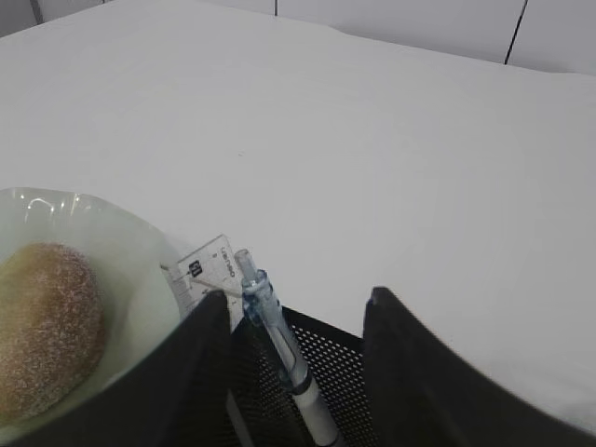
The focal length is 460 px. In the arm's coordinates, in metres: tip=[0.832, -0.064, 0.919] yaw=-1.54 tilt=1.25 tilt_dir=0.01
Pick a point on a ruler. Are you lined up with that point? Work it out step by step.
Ruler: pixel (208, 269)
Where the gripper would land if lowered vertically: below the image
Error right in the image ≈ -0.029 m
Error up in the image ≈ 0.035 m
Image right, in the arm's axes = (cos(yaw), sin(yaw)) = (cos(-1.54), sin(-1.54)) = (0.031, -1.000)
Image up, in the arm's axes = (-sin(yaw), cos(yaw)) = (1.000, 0.031)
Move = error right × image right + error up × image up = -0.029 × (0.031, -1.000) + 0.035 × (1.000, 0.031) = (0.034, 0.030) m
Goal = tip + move = (0.832, -0.064) + (0.034, 0.030) = (0.866, -0.034) m
Length of the move = √(0.034² + 0.030²) = 0.045 m
Lined up (within 0.02 m)? 0.045 ≥ 0.02, so no
